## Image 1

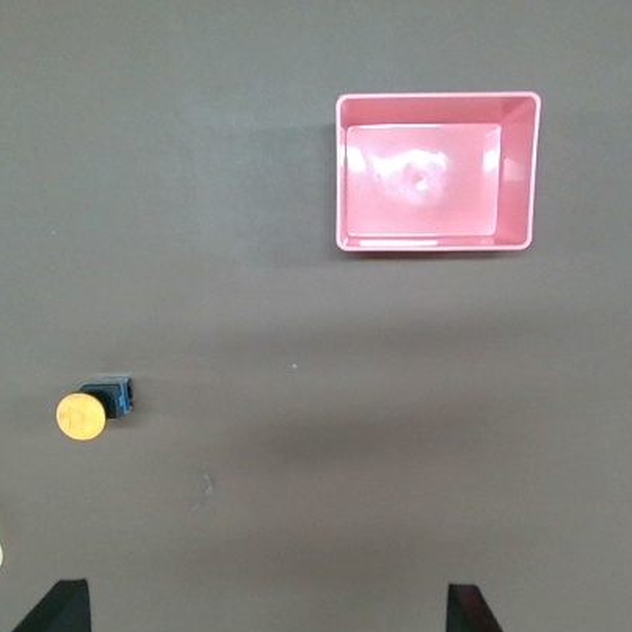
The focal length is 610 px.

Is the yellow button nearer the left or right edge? left
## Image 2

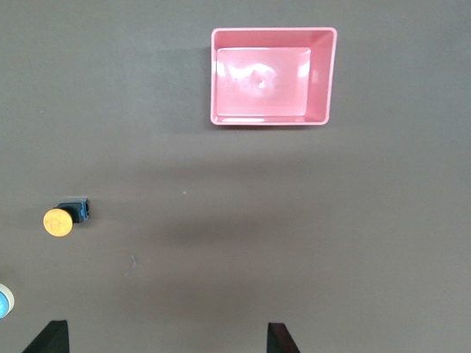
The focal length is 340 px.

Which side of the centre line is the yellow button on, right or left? left
